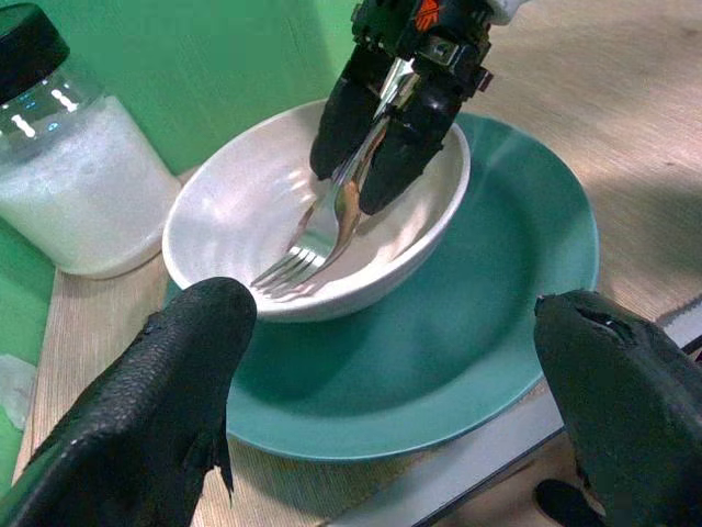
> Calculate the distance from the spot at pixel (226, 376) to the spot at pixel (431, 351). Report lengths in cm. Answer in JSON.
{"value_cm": 13.8}
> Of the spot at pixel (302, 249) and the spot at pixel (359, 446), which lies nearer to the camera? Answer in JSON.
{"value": "spot at pixel (359, 446)"}
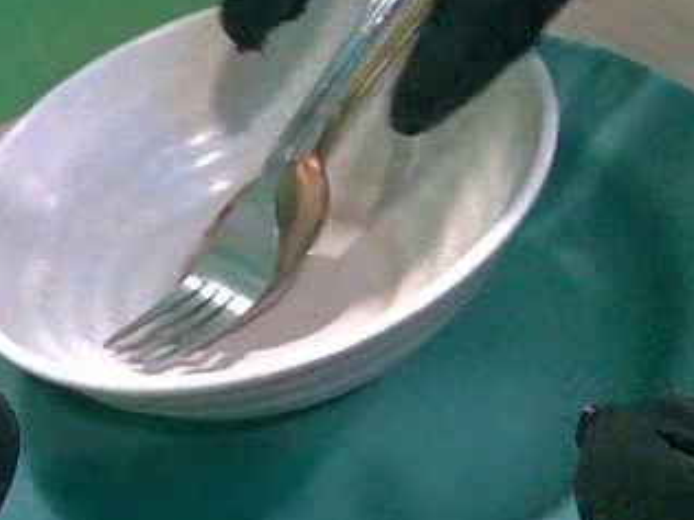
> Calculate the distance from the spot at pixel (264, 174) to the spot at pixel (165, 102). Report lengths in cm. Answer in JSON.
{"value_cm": 4.6}
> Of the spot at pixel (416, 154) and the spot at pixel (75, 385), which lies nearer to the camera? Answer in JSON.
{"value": "spot at pixel (75, 385)"}
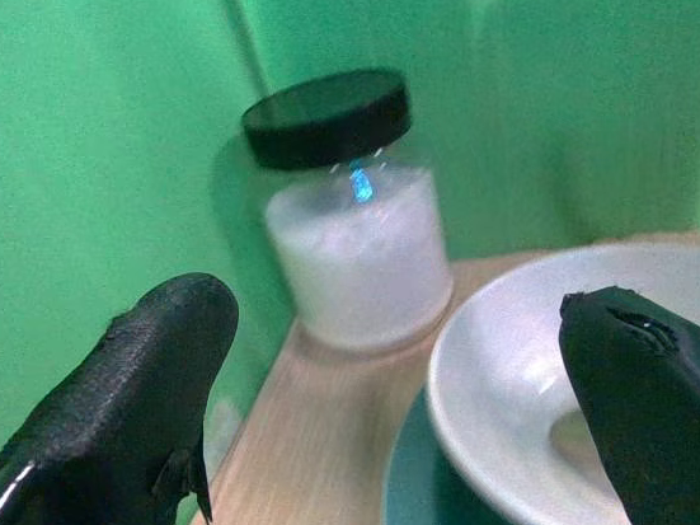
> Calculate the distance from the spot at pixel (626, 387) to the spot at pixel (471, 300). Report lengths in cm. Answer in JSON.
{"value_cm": 16.5}
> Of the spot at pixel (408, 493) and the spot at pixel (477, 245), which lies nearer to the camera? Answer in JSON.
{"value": "spot at pixel (408, 493)"}
